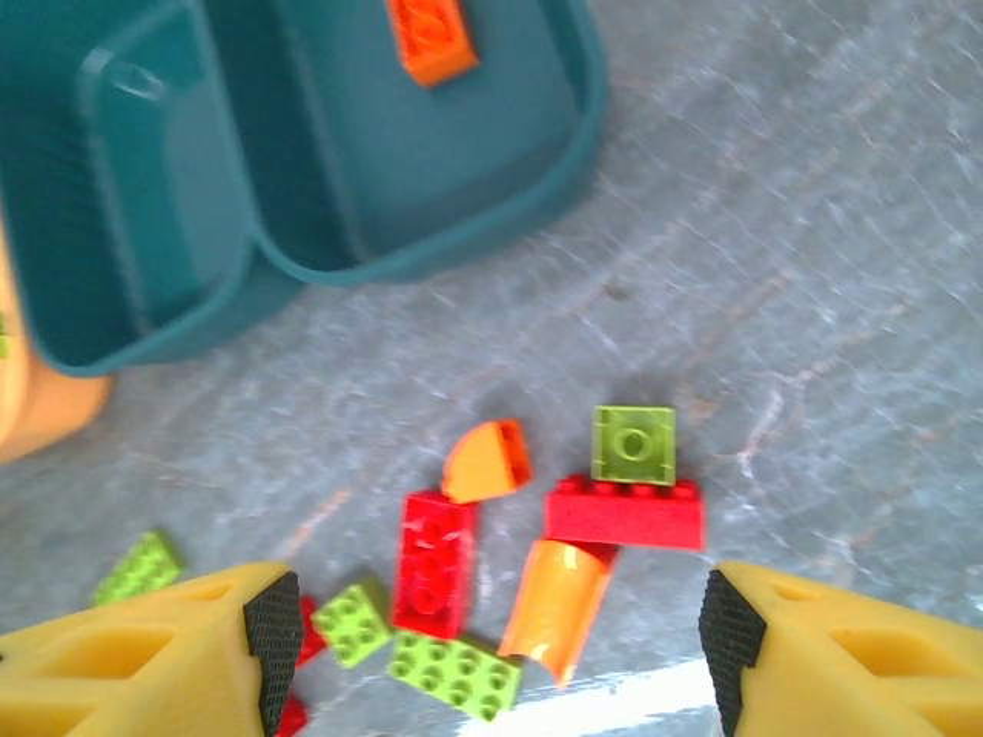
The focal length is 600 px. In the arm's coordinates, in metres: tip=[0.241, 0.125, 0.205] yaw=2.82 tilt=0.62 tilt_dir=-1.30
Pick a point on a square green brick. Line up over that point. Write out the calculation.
Square green brick: pixel (633, 436)
Where the gripper would land: (651, 467)
Error right in the image ≈ -0.008 m
Error up in the image ≈ 0.012 m
Image right, in the arm's axes = (cos(yaw), sin(yaw)) = (cos(2.82), sin(2.82)) = (-0.949, 0.316)
Image up, in the arm's axes = (-sin(yaw), cos(yaw)) = (-0.316, -0.949)
Move = error right × image right + error up × image up = -0.008 × (-0.949, 0.316) + 0.012 × (-0.316, -0.949) = (0.004, -0.014) m
New position = tip + move = (0.241, 0.125) + (0.004, -0.014) = (0.245, 0.111) m
Distance to move = √(0.004² + (-0.014)²) = 0.015 m
Lined up before moving (within 0.02 m)? 0.015 < 0.02, so yes
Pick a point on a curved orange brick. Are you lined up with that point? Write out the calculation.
Curved orange brick: pixel (564, 579)
Where the gripper would land: (651, 467)
Error right in the image ≈ -0.036 m
Error up in the image ≈ -0.048 m
Image right, in the arm's axes = (cos(yaw), sin(yaw)) = (cos(2.82), sin(2.82)) = (-0.949, 0.316)
Image up, in the arm's axes = (-sin(yaw), cos(yaw)) = (-0.316, -0.949)
Move = error right × image right + error up × image up = -0.036 × (-0.949, 0.316) + (-0.048) × (-0.316, -0.949) = (0.049, 0.034) m
New position = tip + move = (0.241, 0.125) + (0.049, 0.034) = (0.290, 0.159) m
Distance to move = √(0.049² + 0.034²) = 0.060 m
Lined up (within 0.02 m)? 0.060 ≥ 0.02, so no
